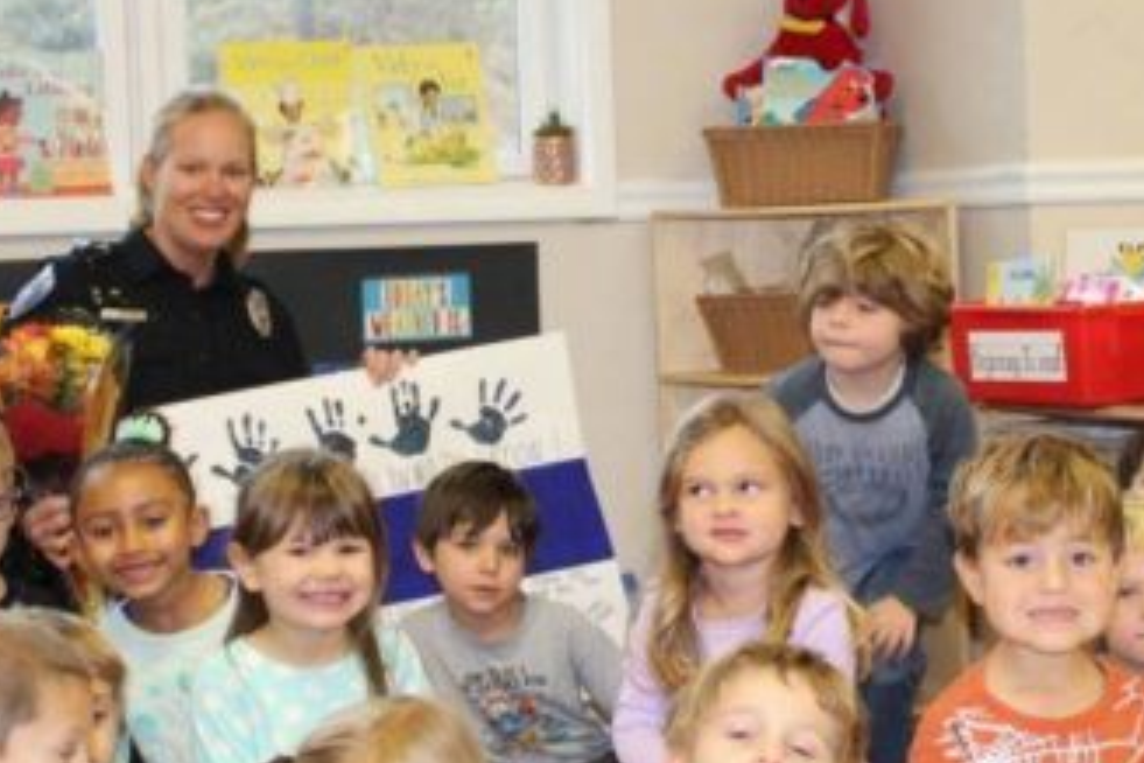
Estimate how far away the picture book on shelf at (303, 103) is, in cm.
475.4
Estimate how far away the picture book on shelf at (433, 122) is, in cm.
484.8
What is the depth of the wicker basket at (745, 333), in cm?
482.8
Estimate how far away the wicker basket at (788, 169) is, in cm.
482.4
